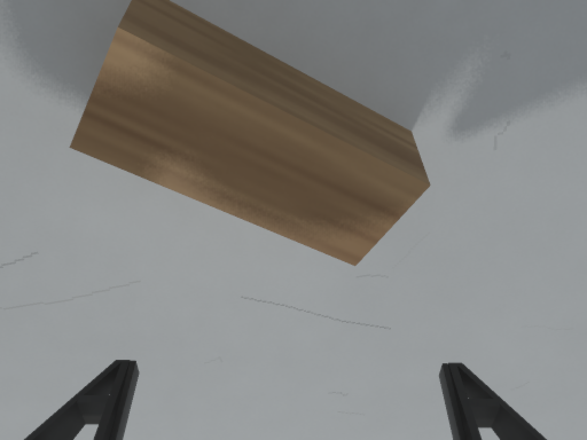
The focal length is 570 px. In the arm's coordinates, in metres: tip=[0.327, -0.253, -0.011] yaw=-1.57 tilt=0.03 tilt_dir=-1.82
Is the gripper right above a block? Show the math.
Block: pixel (248, 133)
Spot straight below the gripper: (284, 214)
Error right in the image ≈ -0.008 m
Error up in the image ≈ 0.042 m
Image right, in the arm's axes = (cos(yaw), sin(yaw)) = (cos(-1.57), sin(-1.57)) = (0.001, -1.000)
Image up, in the arm's axes = (-sin(yaw), cos(yaw)) = (1.000, 0.001)
Move = error right × image right + error up × image up = -0.008 × (0.001, -1.000) + 0.042 × (1.000, 0.001) = (0.042, 0.008) m
Target = tip + move = (0.327, -0.253) + (0.042, 0.008) = (0.369, -0.245) m
Length of the move = √(0.042² + 0.008²) = 0.043 m
Lined up (within 0.02 m)? 0.043 ≥ 0.02, so no
